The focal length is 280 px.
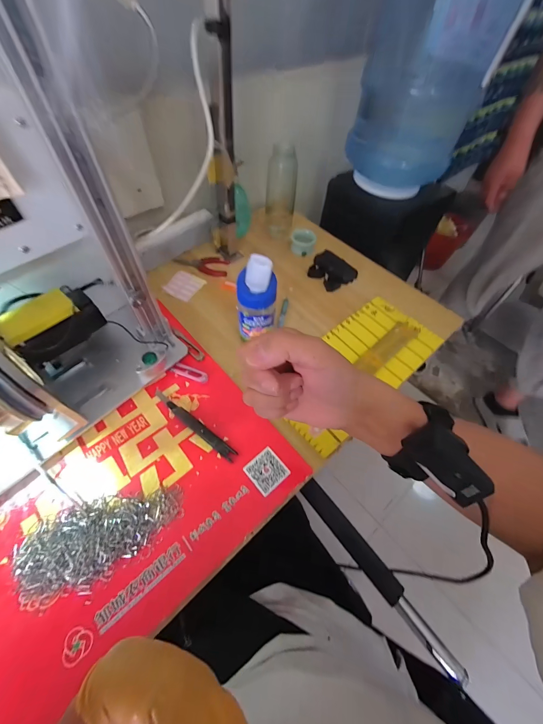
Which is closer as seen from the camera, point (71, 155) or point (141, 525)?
point (71, 155)

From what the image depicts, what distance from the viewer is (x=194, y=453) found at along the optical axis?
43.4 centimetres

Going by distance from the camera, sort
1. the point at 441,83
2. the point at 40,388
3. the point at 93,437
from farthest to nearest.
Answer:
the point at 441,83
the point at 93,437
the point at 40,388

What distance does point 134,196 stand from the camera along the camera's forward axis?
22.61 inches

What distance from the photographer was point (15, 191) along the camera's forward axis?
29.7 cm

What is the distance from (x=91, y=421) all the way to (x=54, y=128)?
1.189 ft

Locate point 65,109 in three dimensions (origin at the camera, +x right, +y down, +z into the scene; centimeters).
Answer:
(-17.6, -21.5, 23.9)

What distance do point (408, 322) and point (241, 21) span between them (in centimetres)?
64.2

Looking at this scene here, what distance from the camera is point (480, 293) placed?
983 mm

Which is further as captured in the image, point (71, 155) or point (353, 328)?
point (353, 328)

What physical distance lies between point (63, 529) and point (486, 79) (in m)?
1.042

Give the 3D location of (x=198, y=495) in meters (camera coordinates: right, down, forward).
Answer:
(-0.104, 0.190, 0.401)

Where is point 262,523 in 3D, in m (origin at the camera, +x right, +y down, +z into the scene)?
(-0.013, 0.224, 0.389)

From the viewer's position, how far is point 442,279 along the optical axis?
1.856 meters

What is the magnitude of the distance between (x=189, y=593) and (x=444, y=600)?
1013 millimetres

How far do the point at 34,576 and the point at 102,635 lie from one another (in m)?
0.109

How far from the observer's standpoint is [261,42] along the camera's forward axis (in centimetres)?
54.2

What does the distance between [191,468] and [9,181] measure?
400 mm

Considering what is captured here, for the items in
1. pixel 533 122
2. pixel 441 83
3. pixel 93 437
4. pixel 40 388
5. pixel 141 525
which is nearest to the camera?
pixel 40 388

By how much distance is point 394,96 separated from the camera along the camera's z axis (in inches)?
22.72

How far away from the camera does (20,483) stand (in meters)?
0.402

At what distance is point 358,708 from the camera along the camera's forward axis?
24.9cm

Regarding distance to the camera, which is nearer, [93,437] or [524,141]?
[93,437]
